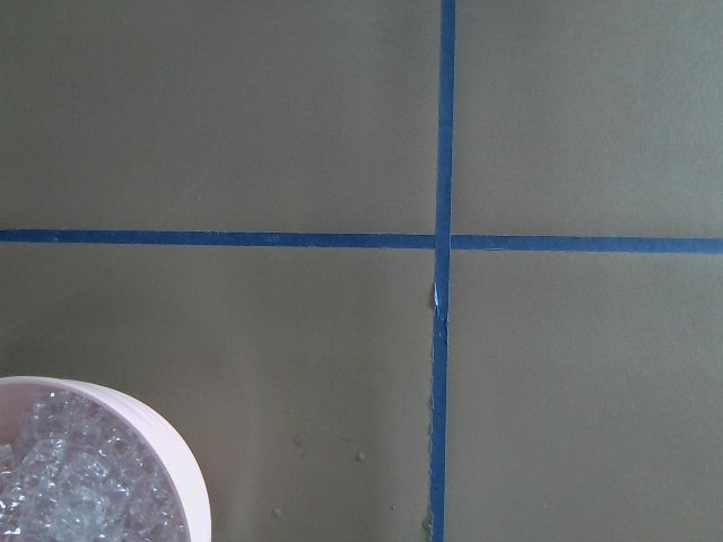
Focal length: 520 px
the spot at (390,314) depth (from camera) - 36.7 cm.
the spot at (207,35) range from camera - 39.4 cm.
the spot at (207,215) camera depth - 38.6 cm.
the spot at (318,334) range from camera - 37.2 cm.
